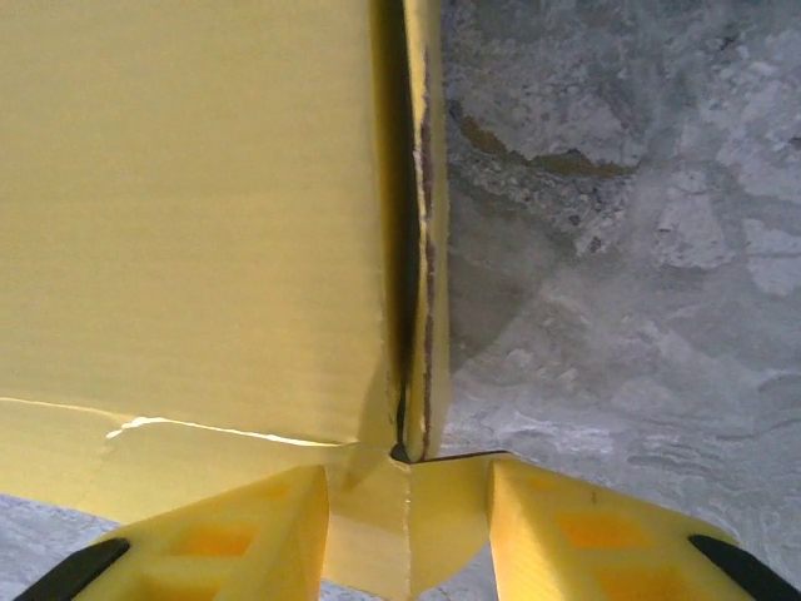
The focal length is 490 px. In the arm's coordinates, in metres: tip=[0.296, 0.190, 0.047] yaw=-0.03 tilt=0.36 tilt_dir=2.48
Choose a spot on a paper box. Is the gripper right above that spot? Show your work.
Paper box: at (188, 188)
Spot straight below the gripper: (409, 481)
Error right in the picture ≈ -0.049 m
Error up in the picture ≈ 0.057 m
Picture right, in the arm's axes = (cos(yaw), sin(yaw)) = (cos(-0.03), sin(-0.03)) = (1.000, -0.030)
Picture up, in the arm's axes = (-sin(yaw), cos(yaw)) = (0.030, 1.000)
Move = error right * picture right + error up * picture up = -0.049 * (1.000, -0.030) + 0.057 * (0.030, 1.000) = (-0.047, 0.058) m
New position = tip + move = (0.296, 0.190) + (-0.047, 0.058) = (0.249, 0.248) m
Length of the move = sqrt((-0.047)^2 + 0.058^2) = 0.075 m
Lined up (within 0.02 m)? 0.075 >= 0.02, so no
